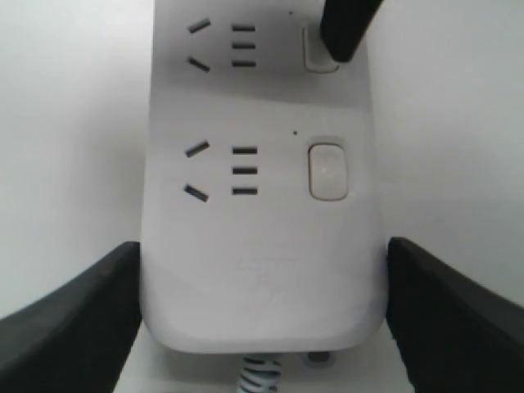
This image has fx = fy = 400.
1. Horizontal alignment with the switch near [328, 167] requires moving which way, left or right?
right
